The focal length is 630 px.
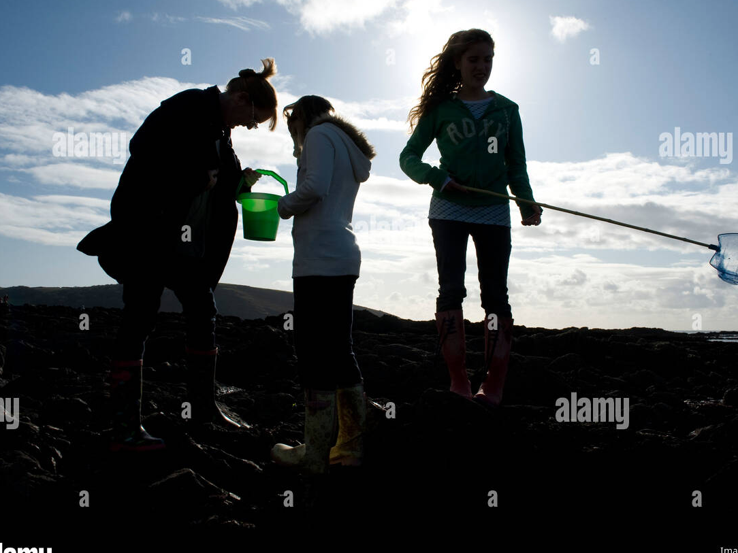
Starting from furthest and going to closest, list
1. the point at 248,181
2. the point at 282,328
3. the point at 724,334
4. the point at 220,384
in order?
the point at 724,334 → the point at 282,328 → the point at 220,384 → the point at 248,181

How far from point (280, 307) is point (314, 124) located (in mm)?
35534

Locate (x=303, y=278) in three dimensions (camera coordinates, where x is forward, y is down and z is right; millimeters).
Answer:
(2717, 8, -281)

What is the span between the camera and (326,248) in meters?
2.71

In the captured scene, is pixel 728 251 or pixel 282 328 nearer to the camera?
pixel 728 251

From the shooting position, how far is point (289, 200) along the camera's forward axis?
2686 mm

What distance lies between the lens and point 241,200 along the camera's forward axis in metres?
3.27

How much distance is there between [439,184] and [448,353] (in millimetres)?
901

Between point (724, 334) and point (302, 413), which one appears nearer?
point (302, 413)

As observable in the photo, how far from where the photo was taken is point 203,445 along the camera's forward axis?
293cm

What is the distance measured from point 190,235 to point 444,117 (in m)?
1.54

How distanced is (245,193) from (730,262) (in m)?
2.95

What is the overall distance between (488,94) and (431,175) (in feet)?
2.17

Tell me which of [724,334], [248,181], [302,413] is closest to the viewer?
[248,181]

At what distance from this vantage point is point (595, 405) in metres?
3.60

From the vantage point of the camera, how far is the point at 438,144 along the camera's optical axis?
3556mm

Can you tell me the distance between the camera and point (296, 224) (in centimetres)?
282

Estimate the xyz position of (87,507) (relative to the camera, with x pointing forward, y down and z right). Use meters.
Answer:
(2.32, 0.84, -1.02)

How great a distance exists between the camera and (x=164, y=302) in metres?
34.1

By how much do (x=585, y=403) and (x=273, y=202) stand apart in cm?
214

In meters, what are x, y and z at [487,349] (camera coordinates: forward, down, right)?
(3.34, 0.39, 0.64)

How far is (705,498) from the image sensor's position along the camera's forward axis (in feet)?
7.62

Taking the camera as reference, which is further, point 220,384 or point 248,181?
point 220,384
